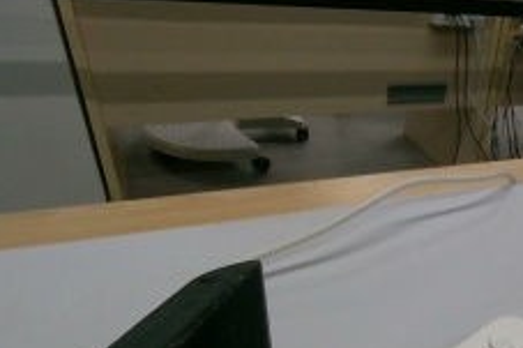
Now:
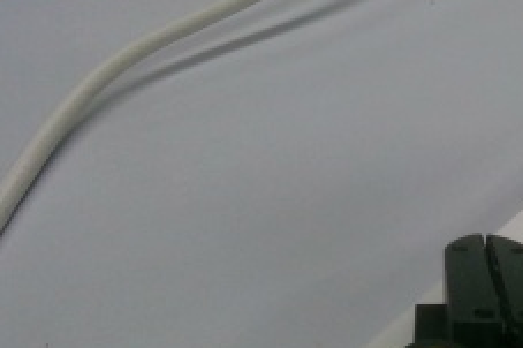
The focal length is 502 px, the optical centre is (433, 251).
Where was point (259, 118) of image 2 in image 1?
[287, 315]
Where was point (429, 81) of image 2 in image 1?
[386, 301]
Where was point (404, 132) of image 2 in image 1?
[368, 329]
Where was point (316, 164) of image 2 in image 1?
[318, 343]
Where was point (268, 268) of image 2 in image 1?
out of view
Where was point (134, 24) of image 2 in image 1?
[217, 255]
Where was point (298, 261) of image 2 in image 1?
out of view
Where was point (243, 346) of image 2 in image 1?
out of view
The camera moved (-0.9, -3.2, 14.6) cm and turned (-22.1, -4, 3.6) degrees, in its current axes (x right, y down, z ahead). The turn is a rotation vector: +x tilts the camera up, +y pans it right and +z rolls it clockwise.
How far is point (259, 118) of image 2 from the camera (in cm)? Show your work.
Match in image 1: (287, 315)
Lens distortion: small
With the camera's turn undone = (287, 315) rotated by (22.1, 4, -3.6) degrees = (320, 127)
Parallax in x = 320 − 259 = 61 px
Pixels from centre = 320 − 433 = -113 px
Depth = (focal length × move right − pixels from centre × move ahead) ÷ parallax = (502 × (-0.9) − (-113) × 14.6) ÷ 61 = (-451.8 − (-1649.8)) ÷ 61 = 1198 ÷ 61 = 19.6 cm
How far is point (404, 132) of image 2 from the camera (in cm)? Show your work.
Match in image 1: (368, 329)
Lens distortion: small
With the camera's turn undone = (368, 329) rotated by (22.1, 4, -3.6) degrees = (402, 136)
Parallax in y = 136 − 132 = 4 px, too small to triangulate
Estimated depth ≈ 18.9 cm
